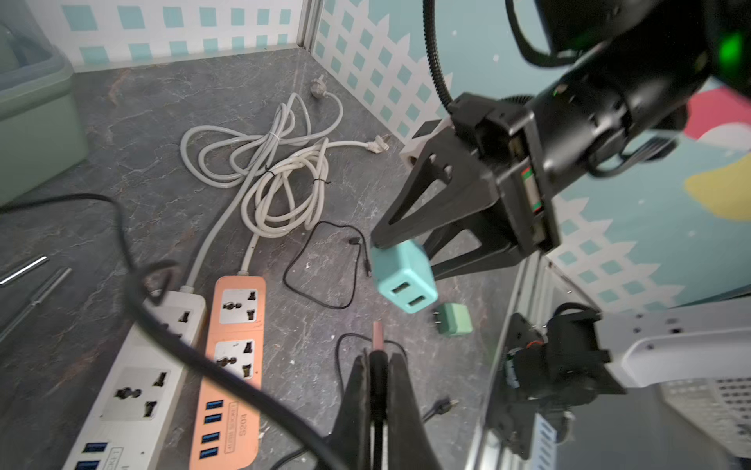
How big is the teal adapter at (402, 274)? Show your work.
Real size ≈ 4.6 cm
Opposite edges: (395, 245), (412, 313)
Apparent size = √((412 − 395)² + (313 − 245)²) = 70 px
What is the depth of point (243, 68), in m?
0.515
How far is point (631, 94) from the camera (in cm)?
14.1
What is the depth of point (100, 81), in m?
0.368
